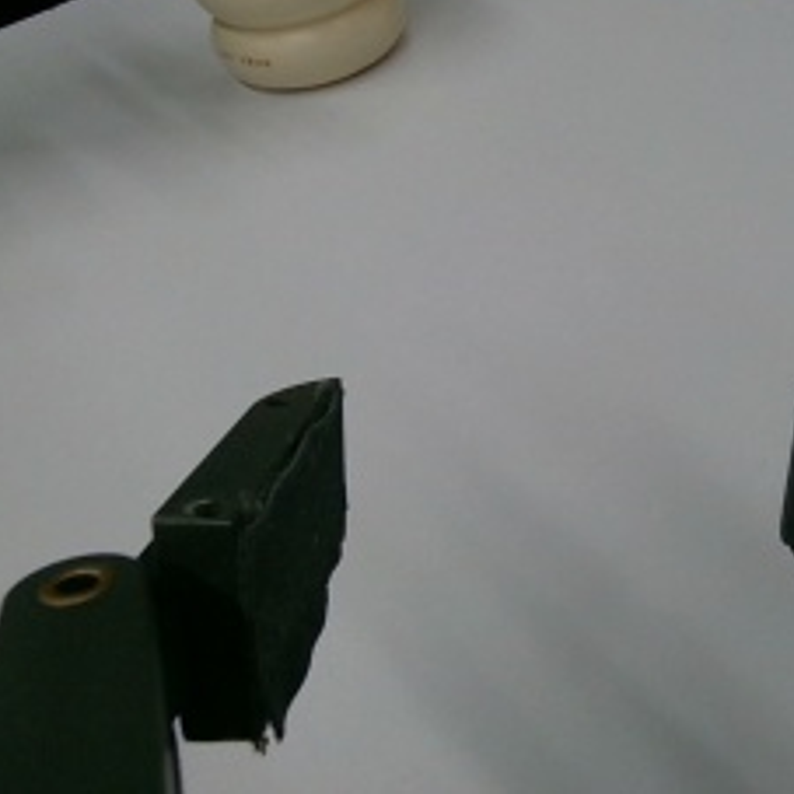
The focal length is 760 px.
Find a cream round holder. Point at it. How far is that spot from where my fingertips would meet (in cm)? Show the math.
Where the fingertips would meet: at (552, 418), depth ≈ 11.2 cm
Cream round holder: at (306, 12), depth ≈ 35.8 cm
Forward = object depth - fingertip depth = 35.8 - 11.2 = 24.6 cm
Right of the fingertips ≈ -9.7 cm
Down from the fingertips ≈ -17.7 cm
Distance = sqrt(forward^2 + right^2 + down^2) = sqrt(24.6^2 + (-9.7)^2 + (-17.7)^2) = 31.8 cm
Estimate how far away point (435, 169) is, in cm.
32.5
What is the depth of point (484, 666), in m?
0.18
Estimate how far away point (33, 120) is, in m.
0.42
